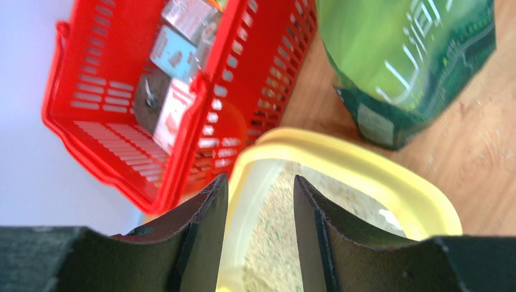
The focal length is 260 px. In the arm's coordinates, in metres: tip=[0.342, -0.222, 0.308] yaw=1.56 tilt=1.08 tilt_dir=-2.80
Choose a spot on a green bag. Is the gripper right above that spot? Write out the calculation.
Green bag: at (409, 47)
Spot straight below the gripper: (335, 177)
Error right in the image ≈ 0.073 m
Error up in the image ≈ 0.103 m
Image right, in the arm's axes = (cos(yaw), sin(yaw)) = (cos(1.56), sin(1.56)) = (0.011, 1.000)
Image up, in the arm's axes = (-sin(yaw), cos(yaw)) = (-1.000, 0.011)
Move = error right * image right + error up * image up = 0.073 * (0.011, 1.000) + 0.103 * (-1.000, 0.011) = (-0.102, 0.074) m
Goal = tip + move = (0.342, -0.222) + (-0.102, 0.074) = (0.240, -0.148) m
Distance to move = sqrt((-0.102)^2 + 0.074^2) = 0.126 m
Lined up (within 0.02 m)? 0.126 >= 0.02, so no
